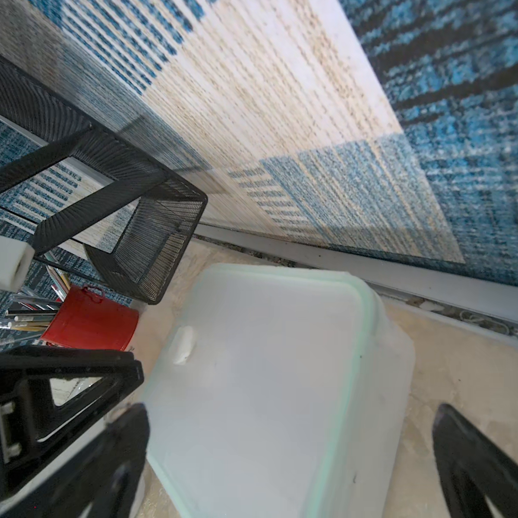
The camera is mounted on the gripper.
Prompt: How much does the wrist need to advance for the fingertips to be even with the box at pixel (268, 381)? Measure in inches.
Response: 2.0 inches

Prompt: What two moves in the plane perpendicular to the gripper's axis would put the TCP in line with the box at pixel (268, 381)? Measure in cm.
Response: 1.3 centimetres left and 3.9 centimetres down

